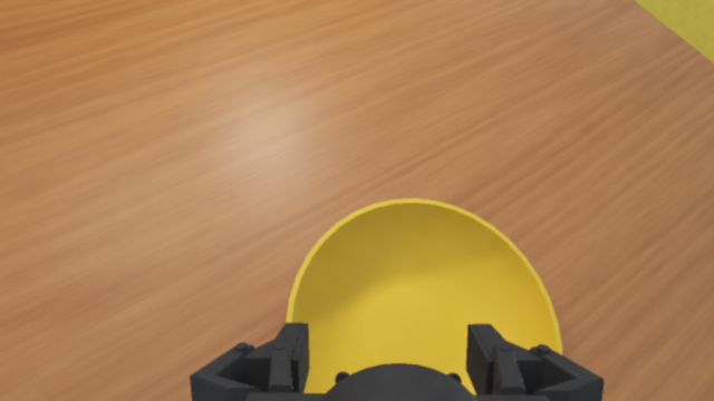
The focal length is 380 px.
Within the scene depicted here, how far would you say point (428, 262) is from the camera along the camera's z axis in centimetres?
28.1

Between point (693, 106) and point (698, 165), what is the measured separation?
8.1 cm

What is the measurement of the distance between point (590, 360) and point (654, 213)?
0.16 m

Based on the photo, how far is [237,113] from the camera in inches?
12.98

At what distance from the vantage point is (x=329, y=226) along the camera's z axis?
11.54 inches

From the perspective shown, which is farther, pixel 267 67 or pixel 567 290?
pixel 267 67

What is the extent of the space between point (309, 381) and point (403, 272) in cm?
10.1

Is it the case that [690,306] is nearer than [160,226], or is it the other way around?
[160,226]

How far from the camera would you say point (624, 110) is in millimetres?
391

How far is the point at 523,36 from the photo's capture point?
1.392 ft

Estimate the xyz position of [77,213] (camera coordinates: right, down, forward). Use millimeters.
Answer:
(-201, 9, 273)

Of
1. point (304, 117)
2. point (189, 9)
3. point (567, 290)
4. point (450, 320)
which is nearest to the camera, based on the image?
point (450, 320)

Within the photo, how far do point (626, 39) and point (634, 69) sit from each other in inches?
1.94

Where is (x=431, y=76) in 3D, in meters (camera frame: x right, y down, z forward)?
(0.074, -0.124, 0.379)

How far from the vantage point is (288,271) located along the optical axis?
0.27m

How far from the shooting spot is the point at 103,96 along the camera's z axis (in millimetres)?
320

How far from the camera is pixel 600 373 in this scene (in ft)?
0.88
